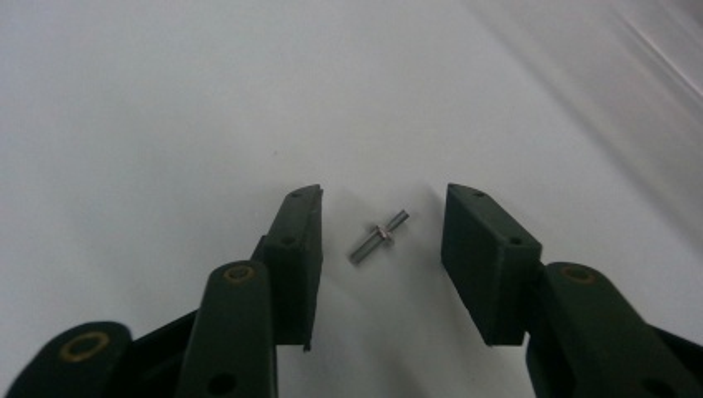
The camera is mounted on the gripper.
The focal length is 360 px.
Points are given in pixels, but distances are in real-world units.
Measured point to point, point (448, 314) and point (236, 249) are 2.6 inches apart.
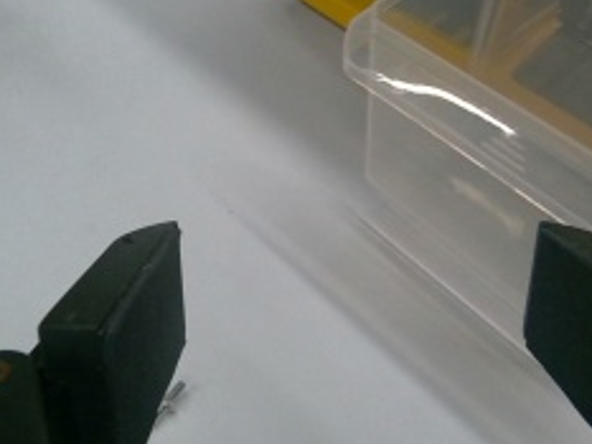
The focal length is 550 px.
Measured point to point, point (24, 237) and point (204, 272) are 3.4 inches apart.
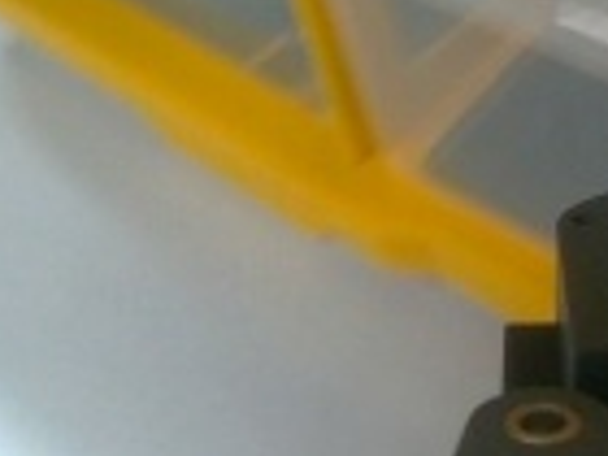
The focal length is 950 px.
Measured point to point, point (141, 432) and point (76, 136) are 3.3 inches apart.
